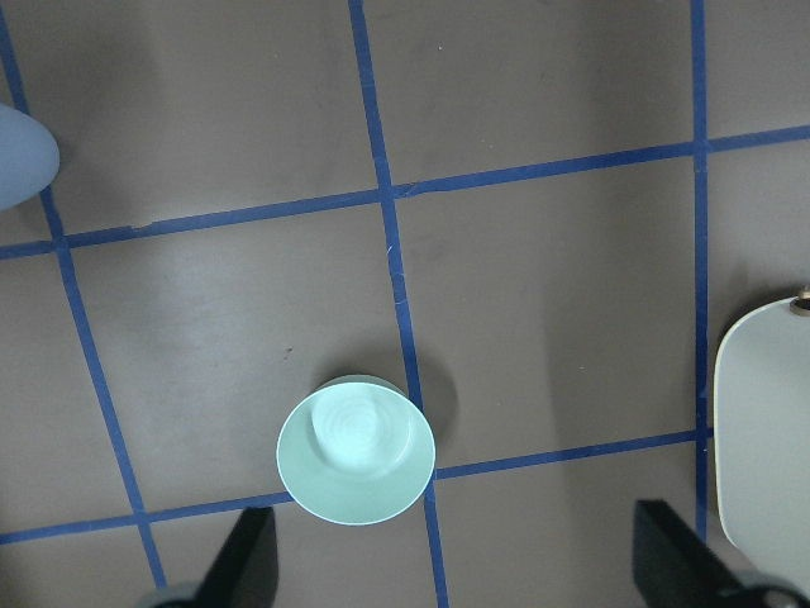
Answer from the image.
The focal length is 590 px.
**Question:** Tell me whether the mint-green bowl @ (356, 452) is left or right of the end effector.
**Answer:** left

